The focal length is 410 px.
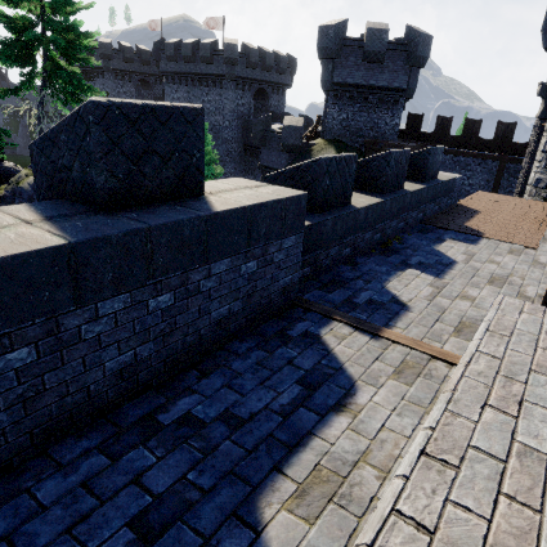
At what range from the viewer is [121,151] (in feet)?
13.1

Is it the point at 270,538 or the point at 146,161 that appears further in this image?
the point at 146,161

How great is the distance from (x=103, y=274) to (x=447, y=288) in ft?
19.2

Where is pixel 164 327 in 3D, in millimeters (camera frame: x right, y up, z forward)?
(-1089, -549, 4199)

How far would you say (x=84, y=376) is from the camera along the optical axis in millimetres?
3601

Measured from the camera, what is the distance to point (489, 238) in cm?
1059

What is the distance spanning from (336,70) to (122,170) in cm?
2602

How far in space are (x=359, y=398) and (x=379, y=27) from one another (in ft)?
88.0

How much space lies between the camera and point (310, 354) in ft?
16.4

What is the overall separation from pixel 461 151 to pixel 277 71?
87.1 feet

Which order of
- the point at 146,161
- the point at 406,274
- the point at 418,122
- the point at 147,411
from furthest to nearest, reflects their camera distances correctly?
the point at 418,122 > the point at 406,274 > the point at 146,161 > the point at 147,411

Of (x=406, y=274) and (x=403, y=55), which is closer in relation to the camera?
(x=406, y=274)

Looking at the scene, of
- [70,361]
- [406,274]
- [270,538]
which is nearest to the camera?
[270,538]

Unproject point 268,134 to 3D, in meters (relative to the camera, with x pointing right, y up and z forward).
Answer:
(-0.28, 9.99, 30.05)

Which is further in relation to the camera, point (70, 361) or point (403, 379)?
point (403, 379)

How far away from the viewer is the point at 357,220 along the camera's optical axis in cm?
805

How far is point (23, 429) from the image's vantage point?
3287 mm

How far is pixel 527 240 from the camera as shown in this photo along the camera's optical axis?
10.6m

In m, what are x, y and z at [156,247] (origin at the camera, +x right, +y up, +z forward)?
(-1.06, 0.23, 3.84)

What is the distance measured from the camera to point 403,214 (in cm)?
1025

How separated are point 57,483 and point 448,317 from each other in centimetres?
534

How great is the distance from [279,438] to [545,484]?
216 centimetres

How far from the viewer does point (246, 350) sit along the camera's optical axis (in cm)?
503
